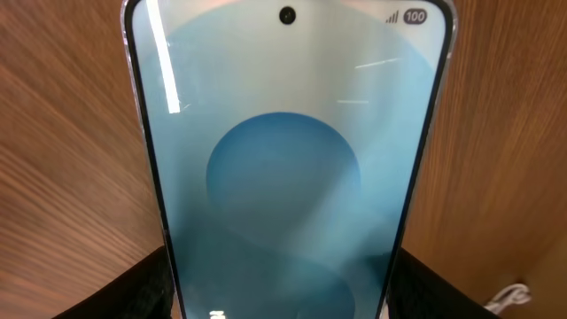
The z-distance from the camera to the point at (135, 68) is 6.6 cm.
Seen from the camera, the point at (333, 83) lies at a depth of 6.6 cm.
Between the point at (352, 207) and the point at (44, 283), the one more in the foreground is the point at (352, 207).
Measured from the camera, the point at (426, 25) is 6.1 cm away.
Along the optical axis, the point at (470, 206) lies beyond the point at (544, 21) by 14.8 cm.
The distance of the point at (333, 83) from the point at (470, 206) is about 34.1 cm.
